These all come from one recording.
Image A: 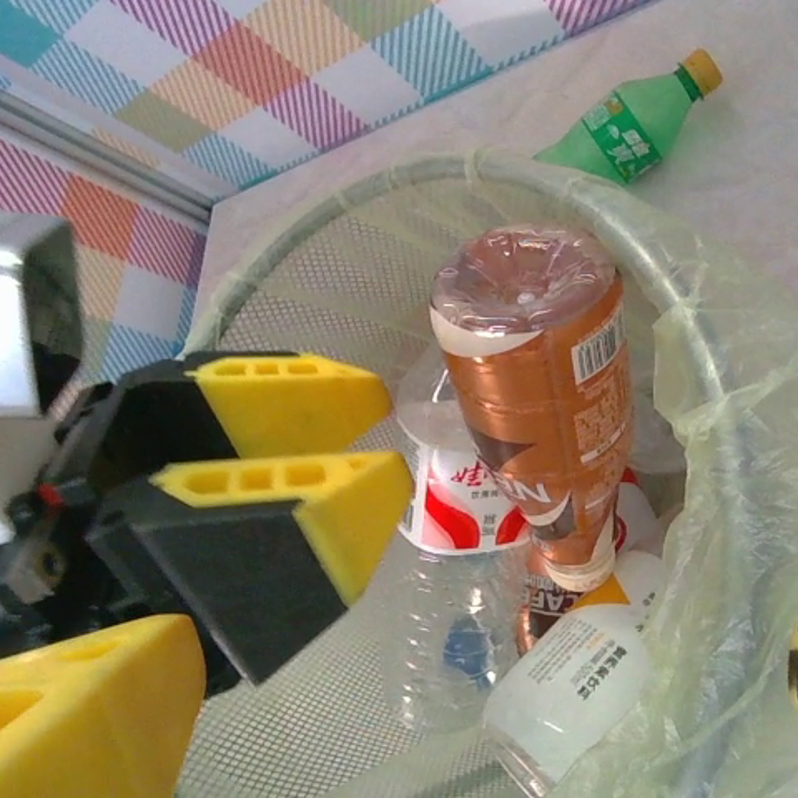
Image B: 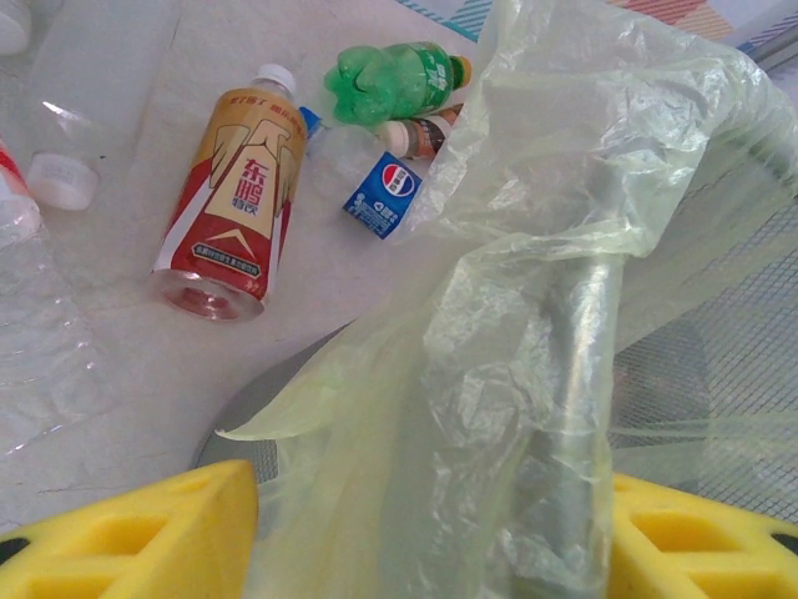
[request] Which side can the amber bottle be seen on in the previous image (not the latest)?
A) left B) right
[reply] B) right
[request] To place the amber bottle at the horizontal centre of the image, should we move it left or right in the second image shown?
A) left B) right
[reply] B) right
